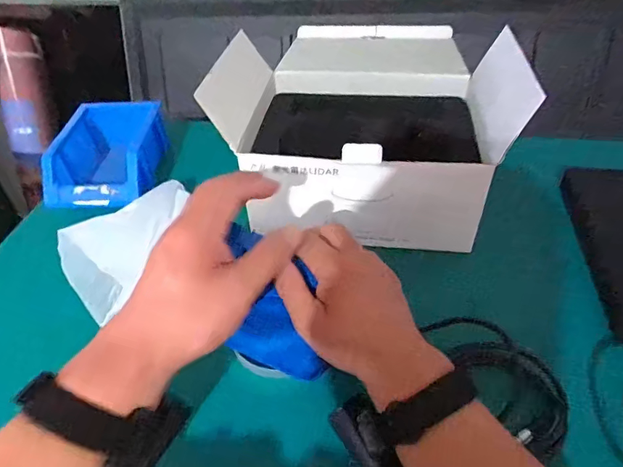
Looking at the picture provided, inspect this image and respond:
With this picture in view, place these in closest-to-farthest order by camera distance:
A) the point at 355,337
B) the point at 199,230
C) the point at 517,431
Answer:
the point at 199,230 < the point at 355,337 < the point at 517,431

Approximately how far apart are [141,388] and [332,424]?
172 millimetres

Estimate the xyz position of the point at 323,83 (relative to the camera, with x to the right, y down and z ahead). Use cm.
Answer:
(1.7, -20.5, 61.6)

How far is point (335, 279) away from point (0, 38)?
117.4cm

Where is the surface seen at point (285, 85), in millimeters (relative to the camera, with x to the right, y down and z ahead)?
(-36, -204, 619)

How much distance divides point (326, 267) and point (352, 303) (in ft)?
0.133

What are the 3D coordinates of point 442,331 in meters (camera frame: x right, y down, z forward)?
(0.133, 0.100, 0.458)

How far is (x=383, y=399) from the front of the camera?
12.86 inches

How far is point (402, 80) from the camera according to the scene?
60.2 cm

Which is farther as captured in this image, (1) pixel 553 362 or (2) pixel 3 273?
(2) pixel 3 273

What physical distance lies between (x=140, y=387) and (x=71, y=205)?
0.388m

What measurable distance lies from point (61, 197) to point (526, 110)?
538mm

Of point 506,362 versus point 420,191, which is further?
point 420,191

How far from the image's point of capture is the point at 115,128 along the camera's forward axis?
0.631 meters

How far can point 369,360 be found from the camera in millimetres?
332

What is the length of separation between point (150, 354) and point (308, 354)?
15.2cm

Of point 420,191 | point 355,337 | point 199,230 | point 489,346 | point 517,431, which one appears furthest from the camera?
point 420,191

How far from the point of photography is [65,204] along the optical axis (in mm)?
560

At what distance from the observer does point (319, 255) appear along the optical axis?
0.374 metres

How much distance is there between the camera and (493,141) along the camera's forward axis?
0.460m

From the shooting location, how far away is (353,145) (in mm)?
451

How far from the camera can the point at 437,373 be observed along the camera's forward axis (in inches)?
12.69
